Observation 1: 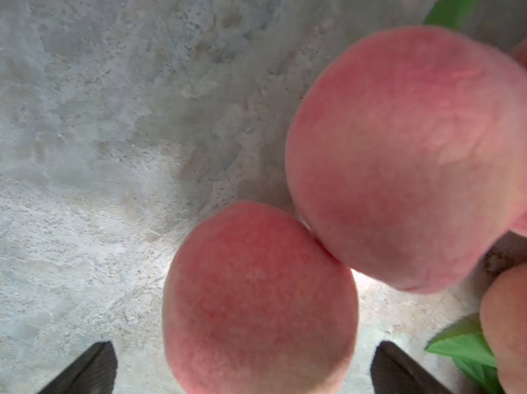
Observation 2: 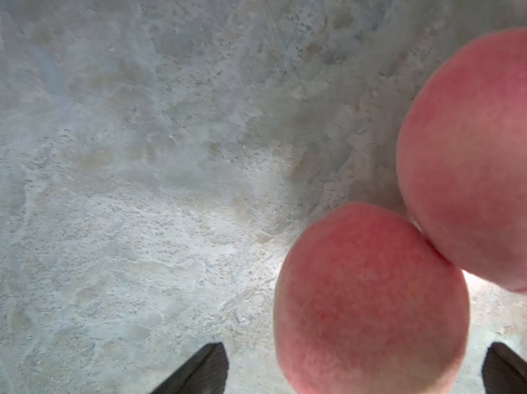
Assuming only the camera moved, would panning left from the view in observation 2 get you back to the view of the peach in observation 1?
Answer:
no
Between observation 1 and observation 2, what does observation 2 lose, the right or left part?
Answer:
right
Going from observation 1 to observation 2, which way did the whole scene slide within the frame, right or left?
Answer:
right
